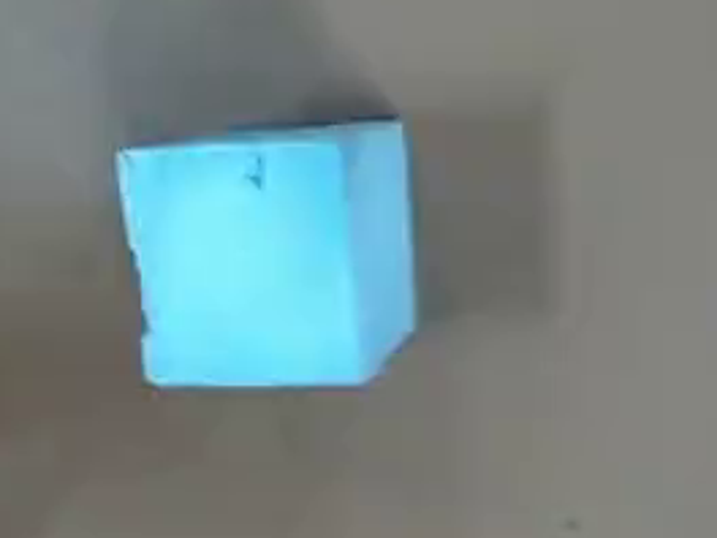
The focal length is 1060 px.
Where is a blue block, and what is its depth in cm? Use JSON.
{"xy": [270, 240], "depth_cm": 25.6}
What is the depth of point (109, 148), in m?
0.329
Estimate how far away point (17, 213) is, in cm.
34.3
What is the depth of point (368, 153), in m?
0.266
